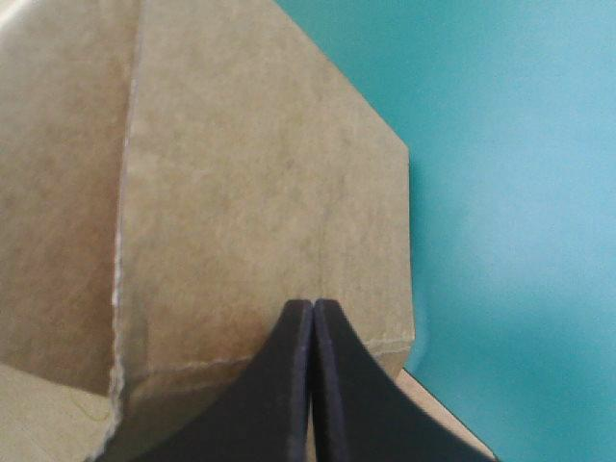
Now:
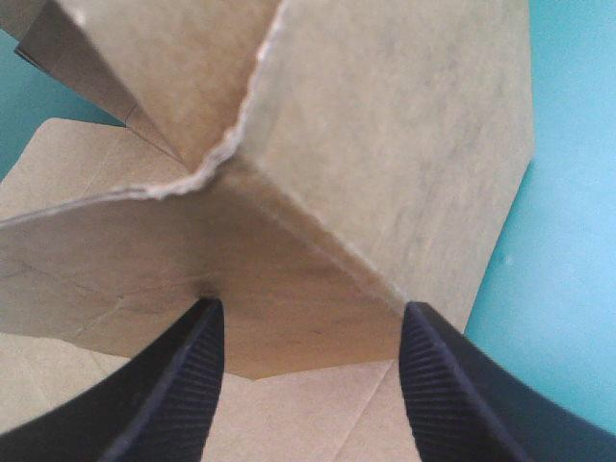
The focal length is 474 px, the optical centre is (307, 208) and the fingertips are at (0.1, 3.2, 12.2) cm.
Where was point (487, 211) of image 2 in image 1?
[386, 226]
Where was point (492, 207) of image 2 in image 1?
[389, 219]
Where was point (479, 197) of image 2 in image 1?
[372, 222]
